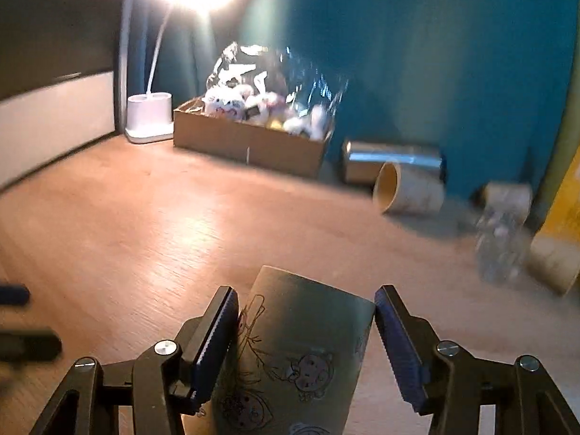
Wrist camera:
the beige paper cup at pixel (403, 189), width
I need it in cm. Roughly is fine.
6 centimetres

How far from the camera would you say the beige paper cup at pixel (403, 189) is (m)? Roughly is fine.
0.36 metres

